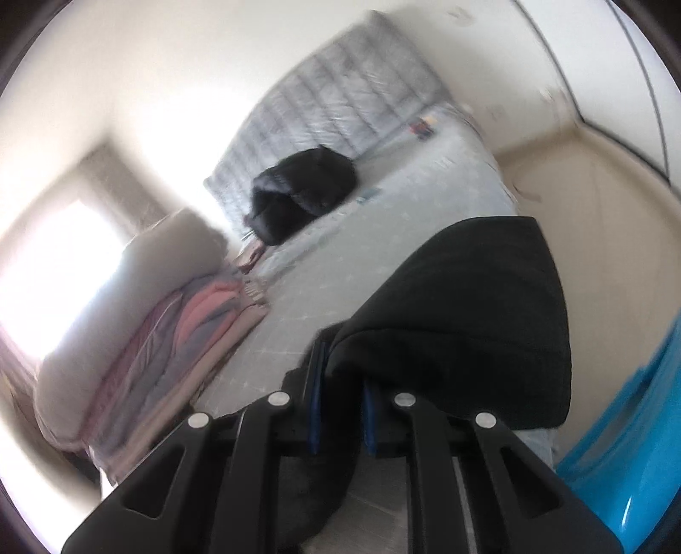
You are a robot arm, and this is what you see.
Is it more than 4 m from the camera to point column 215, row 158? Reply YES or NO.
NO
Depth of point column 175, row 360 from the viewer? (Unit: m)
0.60
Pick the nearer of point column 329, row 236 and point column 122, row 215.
point column 329, row 236
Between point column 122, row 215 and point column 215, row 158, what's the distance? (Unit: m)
1.45
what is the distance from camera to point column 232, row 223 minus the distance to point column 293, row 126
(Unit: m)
0.82
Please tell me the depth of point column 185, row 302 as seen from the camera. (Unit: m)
0.63
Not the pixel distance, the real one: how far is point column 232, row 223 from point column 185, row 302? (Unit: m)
1.80
